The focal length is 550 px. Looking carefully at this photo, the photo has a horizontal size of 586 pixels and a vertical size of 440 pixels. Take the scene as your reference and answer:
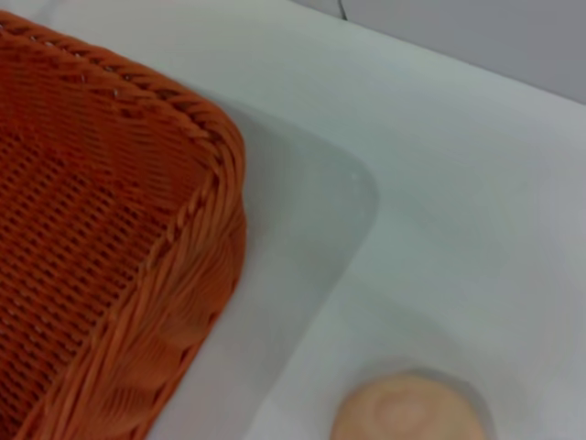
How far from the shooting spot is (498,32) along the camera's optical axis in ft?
0.915

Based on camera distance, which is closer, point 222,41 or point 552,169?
point 552,169

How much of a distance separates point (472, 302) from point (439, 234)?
0.037 metres

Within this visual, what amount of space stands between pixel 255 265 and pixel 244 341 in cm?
4.0

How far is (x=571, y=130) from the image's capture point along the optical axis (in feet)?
0.916

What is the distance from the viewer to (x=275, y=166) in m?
0.312

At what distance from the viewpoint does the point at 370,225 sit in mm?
284

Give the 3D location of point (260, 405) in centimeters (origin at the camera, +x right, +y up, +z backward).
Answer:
(-1.8, -8.6, -26.0)

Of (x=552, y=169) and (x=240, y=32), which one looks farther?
(x=240, y=32)

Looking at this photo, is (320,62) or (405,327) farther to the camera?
(320,62)

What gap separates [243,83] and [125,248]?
12.2 cm

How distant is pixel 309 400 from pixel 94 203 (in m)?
0.164

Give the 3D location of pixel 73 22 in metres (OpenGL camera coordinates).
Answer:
(-0.162, 0.143, -0.403)

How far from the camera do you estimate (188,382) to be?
27.4 cm

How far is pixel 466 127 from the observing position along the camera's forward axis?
294mm

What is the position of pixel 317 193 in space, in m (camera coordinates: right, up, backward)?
(0.010, 0.015, -0.299)

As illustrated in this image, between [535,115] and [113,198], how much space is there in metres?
0.231

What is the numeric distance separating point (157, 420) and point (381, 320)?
11.9 cm

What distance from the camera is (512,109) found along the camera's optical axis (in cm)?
29.2

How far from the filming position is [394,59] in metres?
0.322

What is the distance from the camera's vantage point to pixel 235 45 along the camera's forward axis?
0.355 meters
